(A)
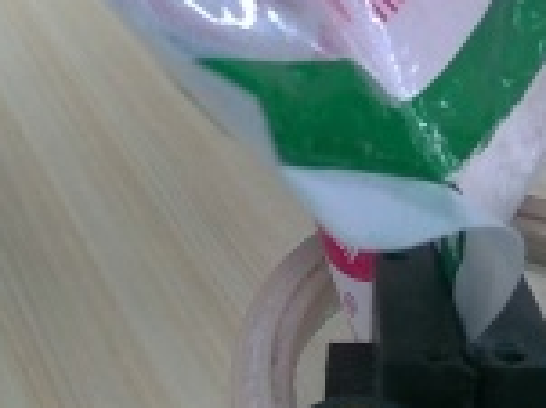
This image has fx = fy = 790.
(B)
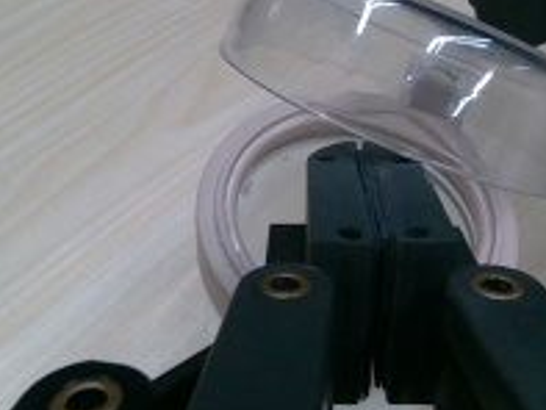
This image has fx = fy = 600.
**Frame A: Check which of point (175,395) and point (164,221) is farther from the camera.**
point (164,221)

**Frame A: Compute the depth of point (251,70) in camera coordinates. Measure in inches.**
About 3.8 in from the camera.

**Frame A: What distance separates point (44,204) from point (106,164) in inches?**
~1.1 in

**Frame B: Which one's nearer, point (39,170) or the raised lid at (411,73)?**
The closer one is the raised lid at (411,73).

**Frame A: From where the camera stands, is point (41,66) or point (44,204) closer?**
That would be point (44,204).

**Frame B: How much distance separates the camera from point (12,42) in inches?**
Around 12.4 in.

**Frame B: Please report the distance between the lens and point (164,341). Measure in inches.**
About 8.8 in from the camera.

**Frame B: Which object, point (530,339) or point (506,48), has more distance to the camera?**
Point (506,48) is farther.

